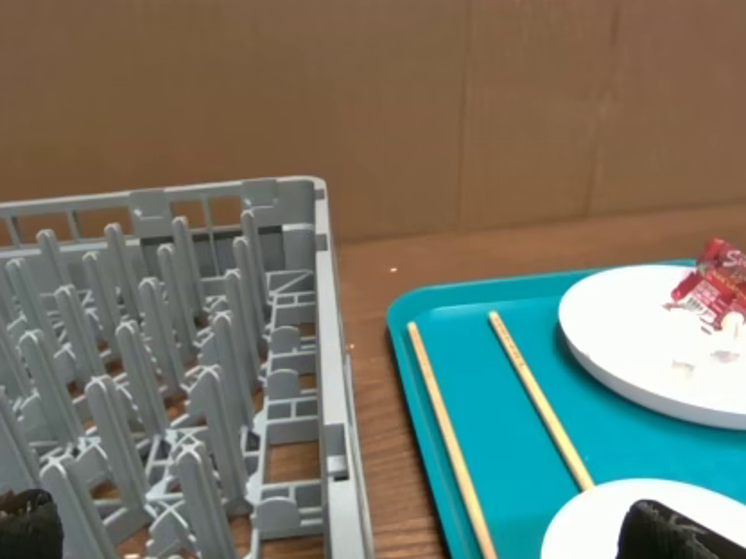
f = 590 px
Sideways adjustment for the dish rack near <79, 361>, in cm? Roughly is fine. left 17
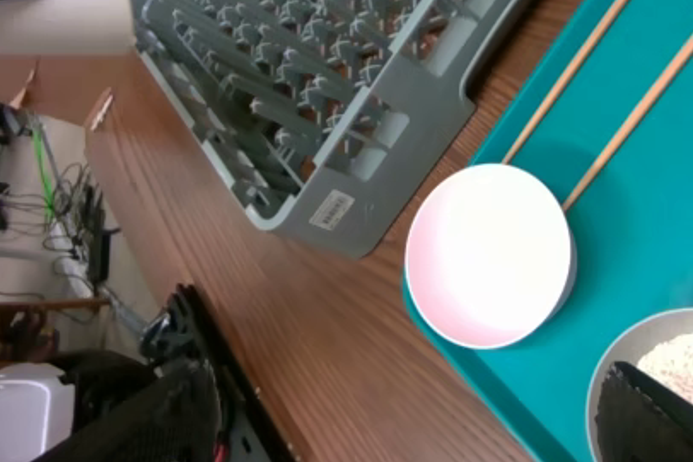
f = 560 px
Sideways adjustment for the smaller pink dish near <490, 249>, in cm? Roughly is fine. right 6
